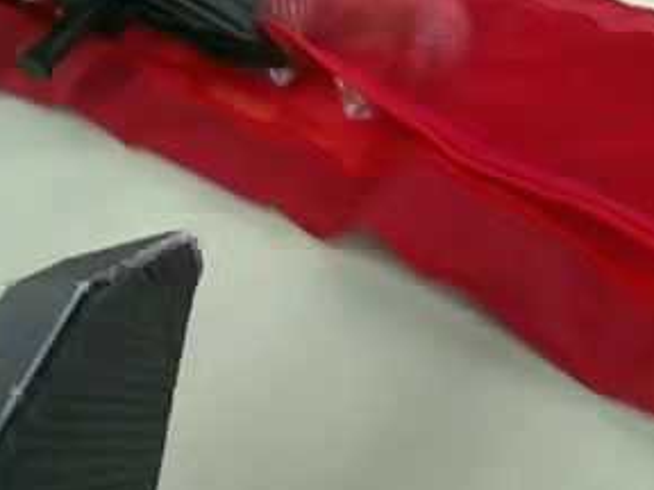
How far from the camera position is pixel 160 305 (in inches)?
3.62

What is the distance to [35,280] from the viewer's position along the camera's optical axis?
0.267ft

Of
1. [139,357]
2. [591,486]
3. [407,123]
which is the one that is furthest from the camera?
[407,123]

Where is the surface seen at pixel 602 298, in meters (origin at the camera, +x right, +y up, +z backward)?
(0.087, -0.016, -0.273)

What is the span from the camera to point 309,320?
288 mm

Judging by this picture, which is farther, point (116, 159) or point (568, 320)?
point (116, 159)

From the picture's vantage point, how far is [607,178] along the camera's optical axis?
1.001ft

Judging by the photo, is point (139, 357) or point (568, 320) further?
point (568, 320)

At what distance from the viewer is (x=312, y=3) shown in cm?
36.4

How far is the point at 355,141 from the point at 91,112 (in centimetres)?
11.3

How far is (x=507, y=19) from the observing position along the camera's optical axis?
0.369 m

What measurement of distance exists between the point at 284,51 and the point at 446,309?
0.135m

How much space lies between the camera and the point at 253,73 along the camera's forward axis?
36.9 cm

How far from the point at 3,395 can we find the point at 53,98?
33.3cm

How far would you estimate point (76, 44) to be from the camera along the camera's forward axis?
0.361 m

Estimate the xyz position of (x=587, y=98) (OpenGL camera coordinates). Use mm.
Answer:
(102, 58, -336)

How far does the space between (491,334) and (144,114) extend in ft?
0.566

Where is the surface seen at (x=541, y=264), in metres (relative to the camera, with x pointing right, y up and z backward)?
(0.070, -0.006, -0.284)

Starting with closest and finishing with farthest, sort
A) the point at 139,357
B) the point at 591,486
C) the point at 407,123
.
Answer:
the point at 139,357 → the point at 591,486 → the point at 407,123

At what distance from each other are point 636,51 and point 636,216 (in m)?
0.099

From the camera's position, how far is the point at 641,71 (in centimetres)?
33.9
